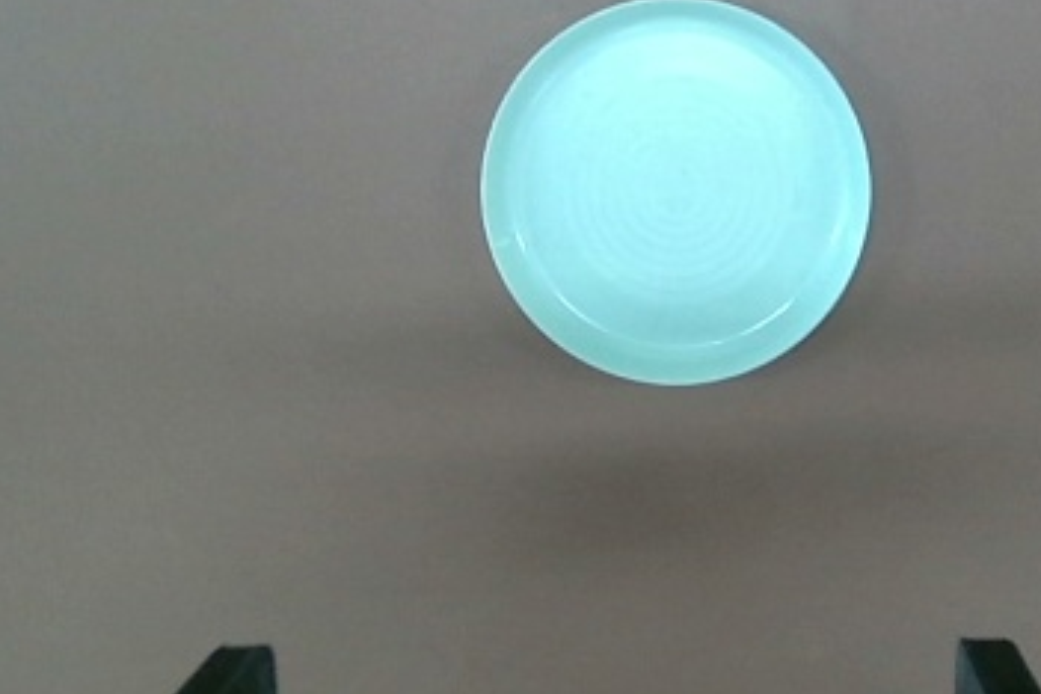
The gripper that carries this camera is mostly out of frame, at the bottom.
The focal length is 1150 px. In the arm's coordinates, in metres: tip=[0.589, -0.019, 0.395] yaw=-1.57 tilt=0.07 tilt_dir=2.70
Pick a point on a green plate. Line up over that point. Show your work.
Green plate: at (677, 185)
Going straight down, the gripper lands at: (694, 240)
Offset right in the image ≈ -0.008 m
Offset up in the image ≈ 0.027 m
Image right, in the arm's axes = (cos(yaw), sin(yaw)) = (cos(-1.57), sin(-1.57)) = (0.001, -1.000)
Image up, in the arm's axes = (-sin(yaw), cos(yaw)) = (1.000, 0.001)
Move = offset right × image right + offset up × image up = -0.008 × (0.001, -1.000) + 0.027 × (1.000, 0.001) = (0.027, 0.008) m
Goal = tip + move = (0.589, -0.019) + (0.027, 0.008) = (0.616, -0.011) m
Length of the move = √(0.027² + 0.008²) = 0.028 m
Lined up before the move (within 0.02 m)? 0.028 ≥ 0.02, so no
